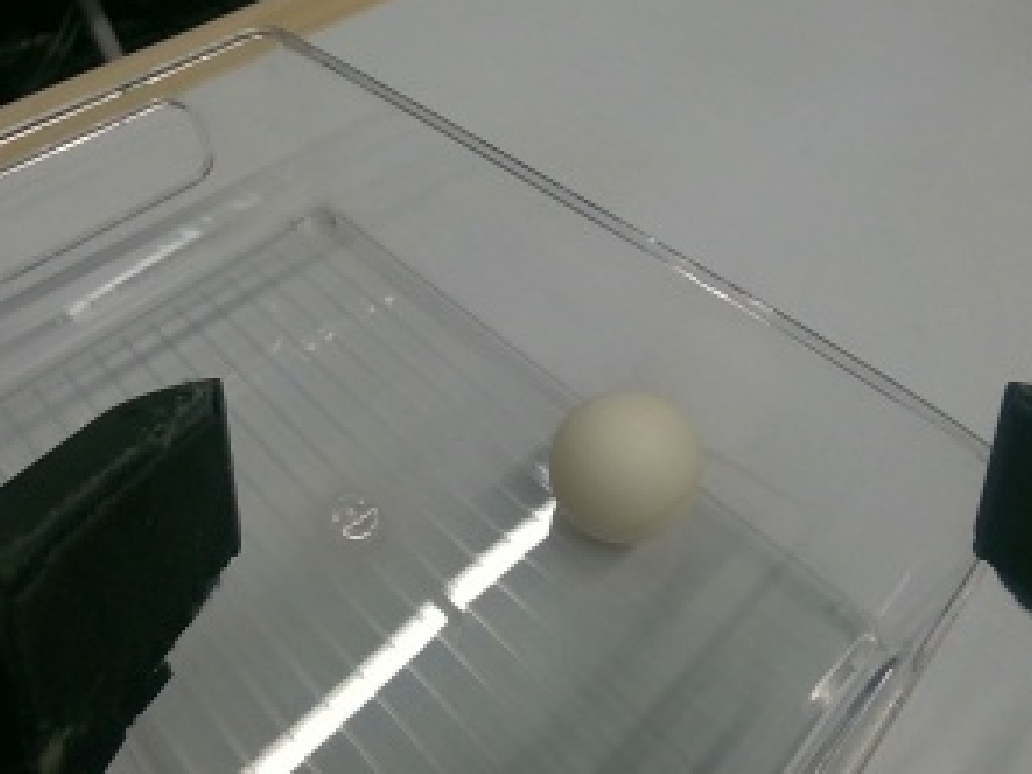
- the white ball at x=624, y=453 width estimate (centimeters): 3.9
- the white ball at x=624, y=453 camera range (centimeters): 19.8
